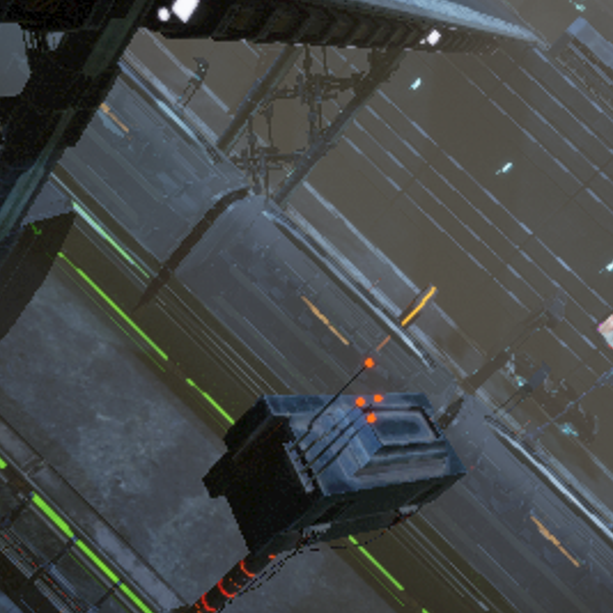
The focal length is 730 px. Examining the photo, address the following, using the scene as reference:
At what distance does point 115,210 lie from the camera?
863 inches

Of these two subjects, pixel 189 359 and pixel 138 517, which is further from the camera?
pixel 189 359

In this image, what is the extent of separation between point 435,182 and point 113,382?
1944 cm

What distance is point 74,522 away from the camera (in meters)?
16.7

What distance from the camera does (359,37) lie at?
50.0 ft

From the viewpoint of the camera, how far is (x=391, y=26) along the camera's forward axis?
652 inches

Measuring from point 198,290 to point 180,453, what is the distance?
4.79 meters

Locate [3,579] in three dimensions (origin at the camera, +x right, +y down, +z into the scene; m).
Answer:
(-5.61, 5.08, 14.35)

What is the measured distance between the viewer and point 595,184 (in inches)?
1255

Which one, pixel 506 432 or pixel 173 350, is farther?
pixel 173 350

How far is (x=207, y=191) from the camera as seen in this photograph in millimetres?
30138

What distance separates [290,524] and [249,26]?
717 centimetres

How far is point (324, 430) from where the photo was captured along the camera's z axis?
7.73 metres

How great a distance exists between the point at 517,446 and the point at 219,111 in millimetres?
23906

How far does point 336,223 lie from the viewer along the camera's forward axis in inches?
1413

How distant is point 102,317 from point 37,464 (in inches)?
259

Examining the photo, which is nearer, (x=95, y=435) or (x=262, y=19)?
(x=262, y=19)

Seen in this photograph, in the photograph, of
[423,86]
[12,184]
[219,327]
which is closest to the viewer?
[12,184]

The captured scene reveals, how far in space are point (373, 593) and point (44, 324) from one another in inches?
482

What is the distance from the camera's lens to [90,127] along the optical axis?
20625 mm

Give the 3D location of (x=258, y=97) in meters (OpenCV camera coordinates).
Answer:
(-1.42, -6.47, 22.55)

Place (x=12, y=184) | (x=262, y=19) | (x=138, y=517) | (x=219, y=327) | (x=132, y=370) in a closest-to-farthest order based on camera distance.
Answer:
(x=12, y=184), (x=262, y=19), (x=138, y=517), (x=219, y=327), (x=132, y=370)

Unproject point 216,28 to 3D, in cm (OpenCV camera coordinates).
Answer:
(-116, -371, 974)
